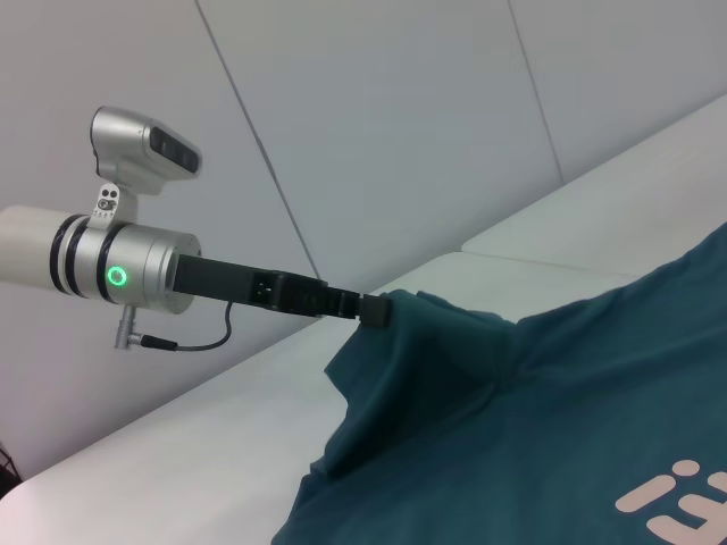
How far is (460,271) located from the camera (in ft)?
2.654

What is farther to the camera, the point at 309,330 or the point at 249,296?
the point at 309,330

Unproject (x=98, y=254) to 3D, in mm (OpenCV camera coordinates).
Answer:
(-171, -13, 437)

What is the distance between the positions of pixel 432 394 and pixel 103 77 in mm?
531

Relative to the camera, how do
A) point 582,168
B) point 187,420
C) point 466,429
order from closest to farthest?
point 466,429, point 187,420, point 582,168

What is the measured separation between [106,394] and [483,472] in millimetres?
551

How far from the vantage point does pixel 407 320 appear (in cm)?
47.9

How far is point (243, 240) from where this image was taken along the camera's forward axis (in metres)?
0.866

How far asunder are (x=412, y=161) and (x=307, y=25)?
0.217 m

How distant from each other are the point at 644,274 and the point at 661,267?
0.017 m

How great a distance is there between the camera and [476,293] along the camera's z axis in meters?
0.722

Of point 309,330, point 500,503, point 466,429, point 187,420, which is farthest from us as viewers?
point 309,330

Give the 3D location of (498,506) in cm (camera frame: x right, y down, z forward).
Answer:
(7.3, 13.1, 39.4)

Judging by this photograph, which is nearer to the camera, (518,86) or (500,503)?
(500,503)

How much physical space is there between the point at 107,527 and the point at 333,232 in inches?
18.00

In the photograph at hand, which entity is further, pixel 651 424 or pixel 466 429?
pixel 466 429

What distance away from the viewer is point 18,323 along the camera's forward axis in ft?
2.541

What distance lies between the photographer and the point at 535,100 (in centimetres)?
96.0

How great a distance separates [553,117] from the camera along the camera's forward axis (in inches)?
38.43

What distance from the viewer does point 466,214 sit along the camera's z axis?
0.963 metres

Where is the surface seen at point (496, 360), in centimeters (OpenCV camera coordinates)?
(9.4, 6.2, 50.7)

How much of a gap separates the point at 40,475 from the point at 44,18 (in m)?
0.487

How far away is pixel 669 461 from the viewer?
37.5 centimetres
